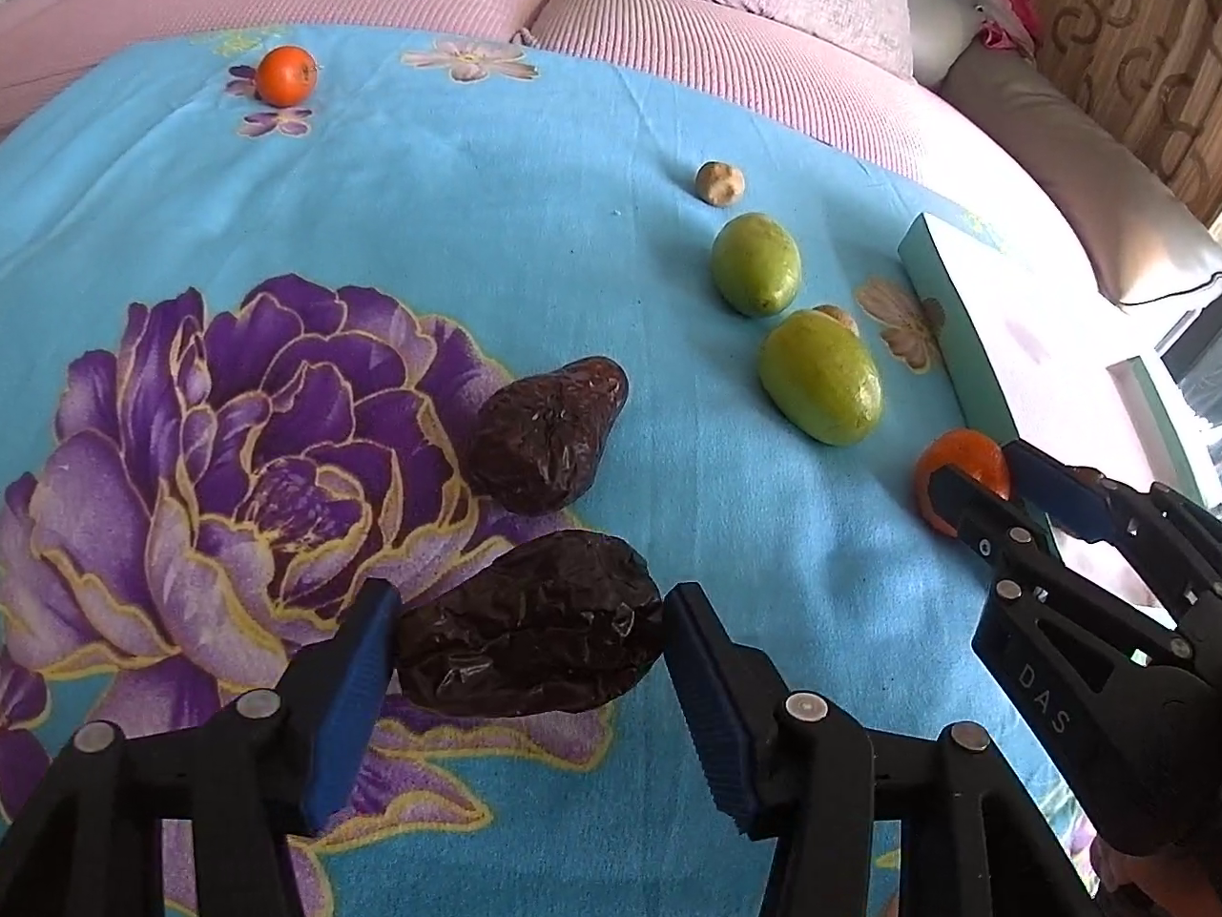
**Question:** Shifting the green-yellow fruit at pixel <819, 373> which way, right or left in the camera view, would widen the horizontal gap between it and the wrinkled dark-brown fruit at pixel <560, 628>?
**Answer:** right

**Question:** Trimming the image from the bottom edge upward, which of the green-yellow fruit at pixel <819, 373> or the beige nut-like fruit at pixel <718, 184> stays visible longer?
**Answer:** the beige nut-like fruit

**Question:** Making a two-panel strip of the green-yellow fruit at pixel <819, 373> and the wrinkled dark-brown fruit at pixel <560, 628> arranged as they are in the photo, which panel goes on the right, the green-yellow fruit at pixel <819, 373> or the wrinkled dark-brown fruit at pixel <560, 628>?
**Answer:** the green-yellow fruit

**Question:** If this photo were printed and then turned round through a full circle, which side would the flowered blue cloth at pixel <168, 386> be on, left or right?
**Answer:** left

**Question:** For a time-of-flight sensor at the lens, would the green-yellow fruit at pixel <819, 373> or the wrinkled dark-brown fruit at pixel <560, 628> return its echo later? Answer the green-yellow fruit at pixel <819, 373> or the wrinkled dark-brown fruit at pixel <560, 628>.
**Answer:** the green-yellow fruit

